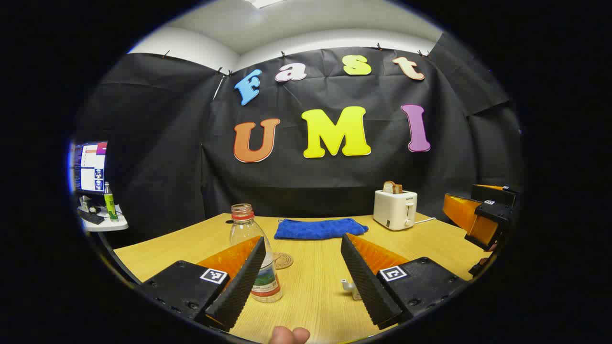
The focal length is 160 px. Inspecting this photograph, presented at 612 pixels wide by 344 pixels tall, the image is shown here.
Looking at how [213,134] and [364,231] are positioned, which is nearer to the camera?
[364,231]

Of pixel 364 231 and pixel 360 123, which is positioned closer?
pixel 364 231

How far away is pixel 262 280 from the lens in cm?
14.9

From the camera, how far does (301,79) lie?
2.504 ft

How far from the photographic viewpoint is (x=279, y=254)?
0.358 m

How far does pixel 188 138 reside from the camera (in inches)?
26.38

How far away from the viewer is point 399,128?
0.608m

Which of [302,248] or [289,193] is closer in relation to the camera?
[302,248]

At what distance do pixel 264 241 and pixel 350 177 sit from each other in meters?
0.591

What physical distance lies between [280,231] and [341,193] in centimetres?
33.8

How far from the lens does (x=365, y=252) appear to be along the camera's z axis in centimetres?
10.1

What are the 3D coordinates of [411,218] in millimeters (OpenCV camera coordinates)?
(376, 180, 417)

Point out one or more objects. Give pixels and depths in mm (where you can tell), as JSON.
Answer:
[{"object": "white toaster", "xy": [394, 209], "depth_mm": 447}, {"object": "monitor", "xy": [89, 166]}, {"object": "round coaster", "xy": [283, 261], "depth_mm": 323}, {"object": "wooden table", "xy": [310, 296]}, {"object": "blue cloth", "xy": [320, 228], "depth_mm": 514}, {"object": "green bottle", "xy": [111, 202]}]

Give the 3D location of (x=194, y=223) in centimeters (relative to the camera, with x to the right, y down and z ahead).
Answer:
(-64.5, 33.0, 66.0)

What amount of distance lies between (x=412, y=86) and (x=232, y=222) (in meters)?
1.262

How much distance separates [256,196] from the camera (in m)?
0.748

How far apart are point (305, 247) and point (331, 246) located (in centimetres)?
7.8

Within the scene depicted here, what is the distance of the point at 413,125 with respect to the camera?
1.879ft
